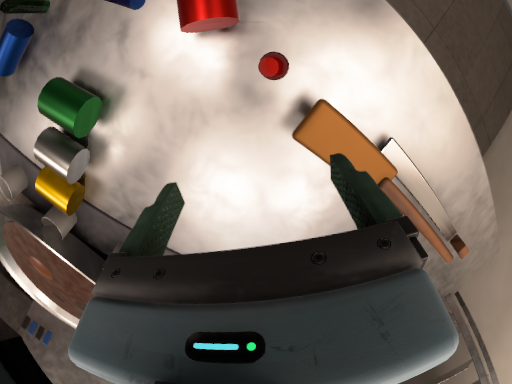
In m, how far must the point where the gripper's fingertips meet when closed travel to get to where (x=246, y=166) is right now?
0.164

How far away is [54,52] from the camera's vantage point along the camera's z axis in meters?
0.193

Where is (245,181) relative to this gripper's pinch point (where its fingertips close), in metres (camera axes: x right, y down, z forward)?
(-0.013, -0.007, 0.175)

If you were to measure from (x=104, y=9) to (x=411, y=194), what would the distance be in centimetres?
57.4

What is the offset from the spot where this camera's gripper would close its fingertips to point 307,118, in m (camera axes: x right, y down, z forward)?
(0.060, -0.073, 0.076)

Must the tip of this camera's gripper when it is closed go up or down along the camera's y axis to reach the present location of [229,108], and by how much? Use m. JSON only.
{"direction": "up", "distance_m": 0.101}

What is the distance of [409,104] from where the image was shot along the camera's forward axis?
253mm

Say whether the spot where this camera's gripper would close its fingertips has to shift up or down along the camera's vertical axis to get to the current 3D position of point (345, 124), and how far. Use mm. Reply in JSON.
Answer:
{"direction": "up", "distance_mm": 69}

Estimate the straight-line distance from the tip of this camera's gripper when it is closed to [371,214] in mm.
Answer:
87

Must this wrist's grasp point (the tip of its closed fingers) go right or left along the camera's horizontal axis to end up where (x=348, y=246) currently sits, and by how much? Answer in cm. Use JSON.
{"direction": "right", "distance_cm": 3.0}

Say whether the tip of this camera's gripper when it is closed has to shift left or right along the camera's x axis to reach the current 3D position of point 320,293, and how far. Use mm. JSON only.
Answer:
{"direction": "right", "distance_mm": 18}

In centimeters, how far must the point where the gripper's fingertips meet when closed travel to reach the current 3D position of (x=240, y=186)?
18.1

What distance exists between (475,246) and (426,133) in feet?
1.873

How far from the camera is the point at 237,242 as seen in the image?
15.62 inches

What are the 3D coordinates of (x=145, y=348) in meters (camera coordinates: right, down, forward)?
(-0.028, 0.040, 0.040)

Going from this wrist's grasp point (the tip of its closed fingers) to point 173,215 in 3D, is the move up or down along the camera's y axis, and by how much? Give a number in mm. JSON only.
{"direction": "down", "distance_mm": 25}

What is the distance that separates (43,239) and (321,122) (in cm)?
52.5

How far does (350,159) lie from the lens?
0.251m

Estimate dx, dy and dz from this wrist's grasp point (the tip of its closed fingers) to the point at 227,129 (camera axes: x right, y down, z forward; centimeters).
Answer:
(-3.6, -7.6, 13.1)

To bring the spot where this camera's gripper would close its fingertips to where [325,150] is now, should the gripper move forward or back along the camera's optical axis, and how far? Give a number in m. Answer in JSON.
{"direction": "forward", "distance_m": 0.093}
